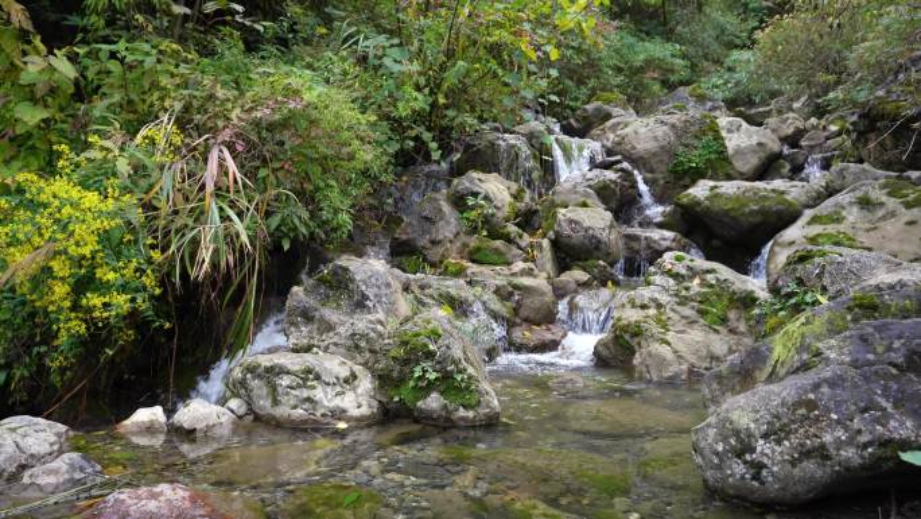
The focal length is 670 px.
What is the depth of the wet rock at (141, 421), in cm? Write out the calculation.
Edge pixels: (116, 425), (167, 423)
Physical span ≈ 36.0 cm
Apparent span = √((167 - 116)² + (425 - 423)²) = 51 px
Depth = focal length · physical span / apparent span = 670 · 36.0 / 51 = 472.9 cm
